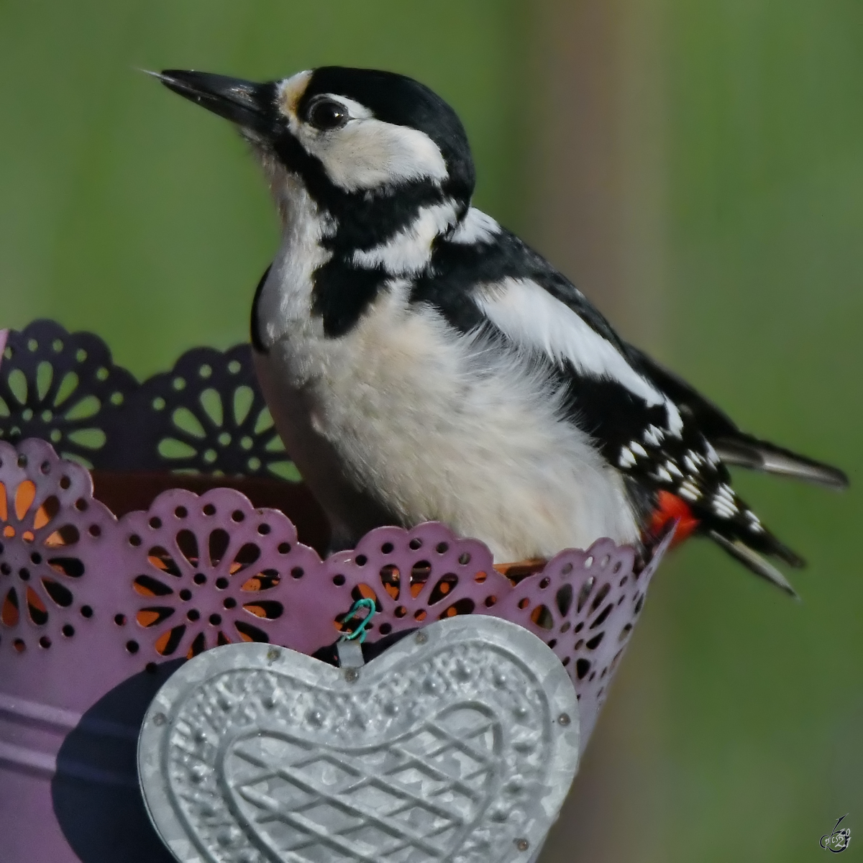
Query: Answer this for the image: point x=229, y=708 closer to the camera than point x=129, y=493?
(1) Yes
(2) No
Result: (1) Yes
Query: Quick one: depth of the bird?
(1) 42.5 centimetres
(2) 64.9 centimetres
(3) 18.2 centimetres
(4) 27.8 centimetres
Result: (1) 42.5 centimetres
Query: Give the depth of point x=189, y=443 relative to the camera.
(1) 196.2 centimetres
(2) 49.1 centimetres
(3) 98.2 centimetres
(4) 392.2 centimetres
Result: (2) 49.1 centimetres
Query: Not the pixel distance, the real one: how far is point x=229, y=708 from point x=346, y=241?
(1) 12.1 centimetres
(2) 23.3 centimetres
Result: (1) 12.1 centimetres
Query: Camera distance of point x=346, y=241?
(1) 11.4 centimetres
(2) 5.8 centimetres
(3) 22.5 centimetres
(4) 44.1 centimetres
Result: (4) 44.1 centimetres
